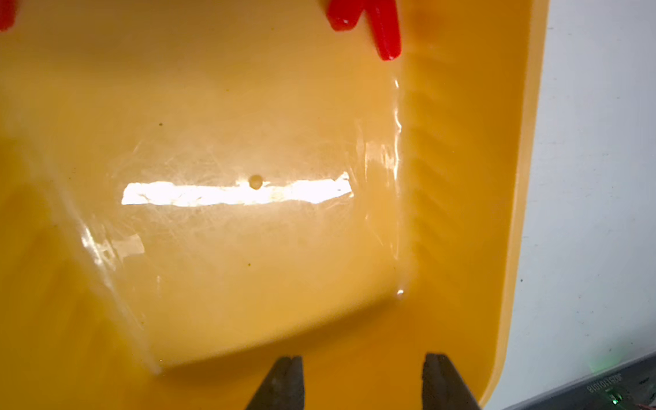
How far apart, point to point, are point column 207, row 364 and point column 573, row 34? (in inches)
9.2 inches.

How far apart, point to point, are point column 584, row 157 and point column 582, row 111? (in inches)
1.2 inches.

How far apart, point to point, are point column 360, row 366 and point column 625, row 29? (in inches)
8.5 inches.

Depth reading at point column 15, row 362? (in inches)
5.2 inches.

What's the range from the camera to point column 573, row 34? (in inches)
6.8 inches.

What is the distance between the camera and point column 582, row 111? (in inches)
7.8 inches.

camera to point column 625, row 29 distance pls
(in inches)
7.1 inches.

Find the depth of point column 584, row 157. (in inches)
8.6 inches.

